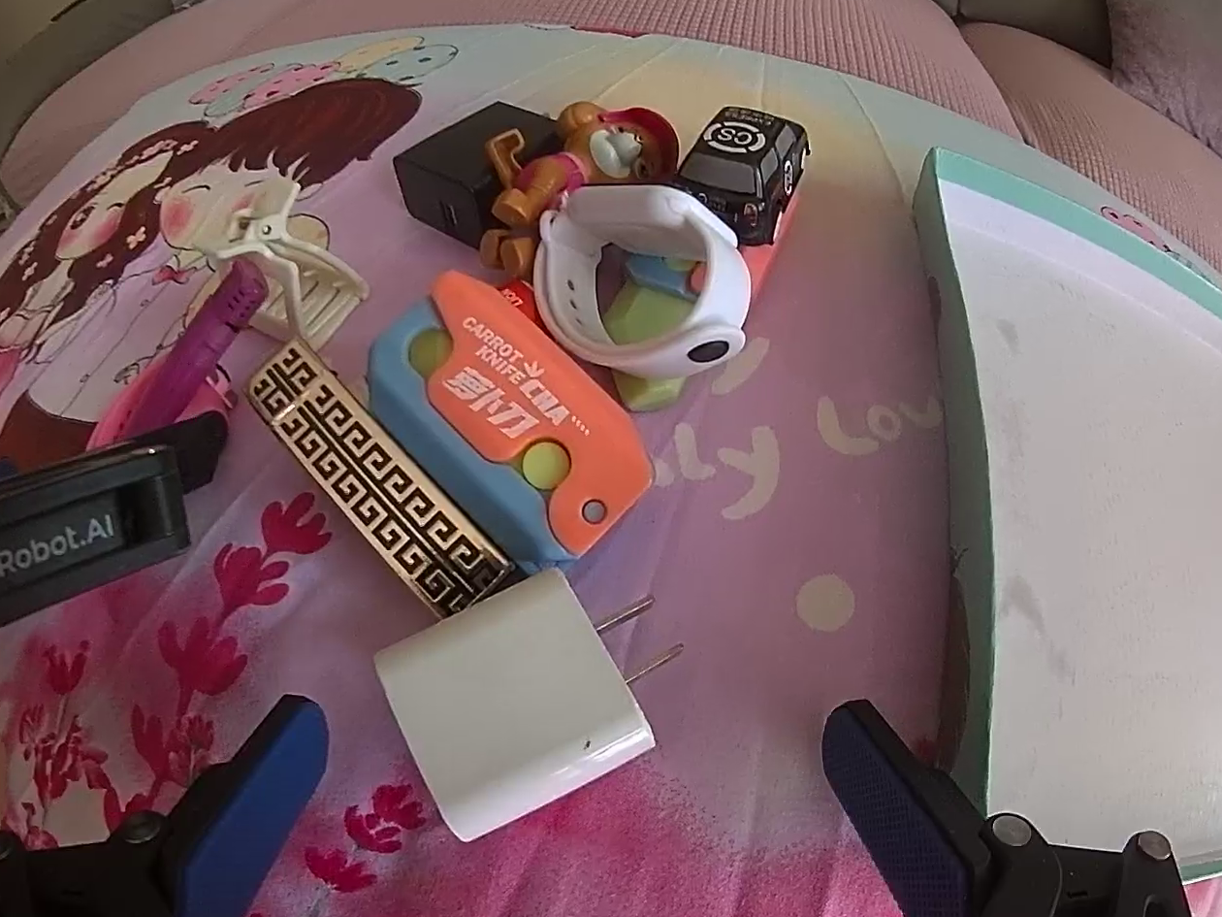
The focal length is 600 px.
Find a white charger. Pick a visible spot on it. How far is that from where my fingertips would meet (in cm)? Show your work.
Where the fingertips would meet: pixel (575, 692), depth ≈ 12.9 cm
White charger: pixel (513, 706), depth ≈ 10.4 cm
Ahead = object depth − fingertip depth = 10.4 − 12.9 = -2.5 cm
Right of the fingertips ≈ -1.1 cm
Down from the fingertips ≈ -0.4 cm
Total distance = √(ahead² + right² + down²) = √((-2.5)² + (-1.1)² + (-0.4)²) = 2.8 cm
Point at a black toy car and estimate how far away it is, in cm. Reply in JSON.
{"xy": [745, 163], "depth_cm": 13.2}
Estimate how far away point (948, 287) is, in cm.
13.4
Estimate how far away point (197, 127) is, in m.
0.254
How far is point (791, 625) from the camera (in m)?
0.128
